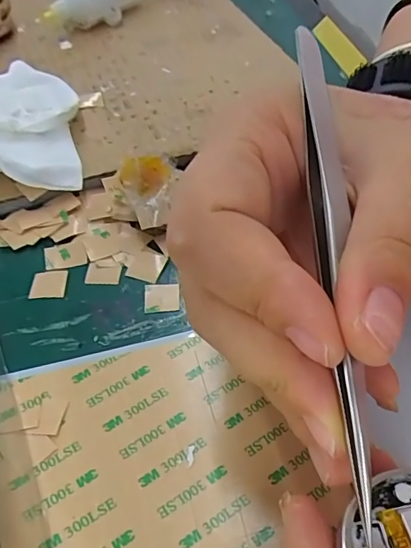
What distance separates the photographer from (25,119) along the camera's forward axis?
286 mm

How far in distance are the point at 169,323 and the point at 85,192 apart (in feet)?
0.31

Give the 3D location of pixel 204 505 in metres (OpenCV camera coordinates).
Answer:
(-0.001, 0.078, 0.146)

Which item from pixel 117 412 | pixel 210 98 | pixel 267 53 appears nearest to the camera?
pixel 117 412

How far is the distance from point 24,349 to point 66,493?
6.8 cm

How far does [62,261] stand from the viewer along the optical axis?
23.5 centimetres

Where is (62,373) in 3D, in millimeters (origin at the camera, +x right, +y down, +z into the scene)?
(-56, 41, 189)

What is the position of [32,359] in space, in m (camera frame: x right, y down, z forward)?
(-0.069, 0.037, 0.197)

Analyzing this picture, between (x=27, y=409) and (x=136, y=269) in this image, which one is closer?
(x=27, y=409)

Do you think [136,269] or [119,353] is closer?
[119,353]

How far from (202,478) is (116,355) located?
6.4 cm

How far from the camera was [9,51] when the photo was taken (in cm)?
36.6

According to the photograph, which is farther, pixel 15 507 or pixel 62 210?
pixel 62 210

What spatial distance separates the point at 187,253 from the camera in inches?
4.21

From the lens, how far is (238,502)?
0.477 ft

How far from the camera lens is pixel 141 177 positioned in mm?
228

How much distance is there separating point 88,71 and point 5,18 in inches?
3.29

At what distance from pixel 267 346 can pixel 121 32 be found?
33.2 cm

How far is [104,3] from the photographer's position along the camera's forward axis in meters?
0.38

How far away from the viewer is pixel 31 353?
0.20 meters

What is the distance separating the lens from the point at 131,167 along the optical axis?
0.23m

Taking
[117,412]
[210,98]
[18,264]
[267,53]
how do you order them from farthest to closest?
[267,53]
[210,98]
[18,264]
[117,412]

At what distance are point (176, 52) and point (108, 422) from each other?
0.27 meters
